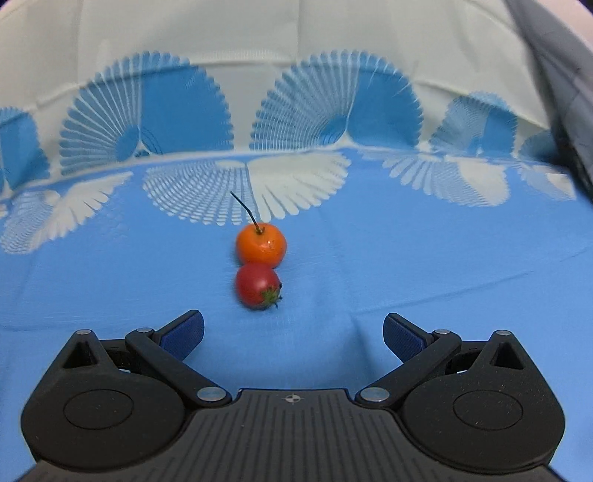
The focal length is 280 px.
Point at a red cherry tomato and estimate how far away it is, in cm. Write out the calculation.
Location: (258, 287)
Opposite edges: (235, 286), (281, 286)
Size in the image = 281 - 235 = 46 px
True size ~ 3.1 cm
Distance from the camera = focal length * true size / size in the image = 280 * 3.1 / 46 = 18.9 cm
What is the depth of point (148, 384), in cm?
5.6
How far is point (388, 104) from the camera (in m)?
0.355
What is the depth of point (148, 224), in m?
0.251
